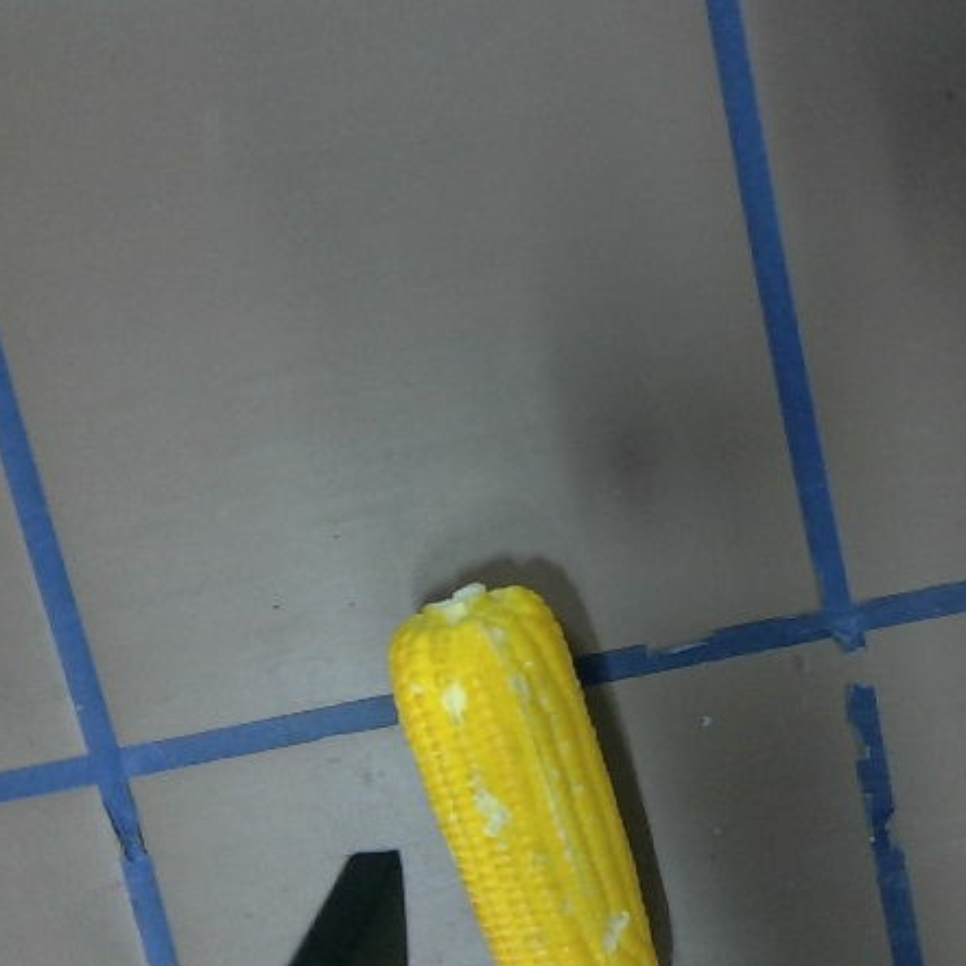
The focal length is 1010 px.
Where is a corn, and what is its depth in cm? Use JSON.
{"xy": [492, 711], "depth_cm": 27.1}
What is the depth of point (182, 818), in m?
0.324
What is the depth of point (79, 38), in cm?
29.5
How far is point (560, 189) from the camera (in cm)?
30.3
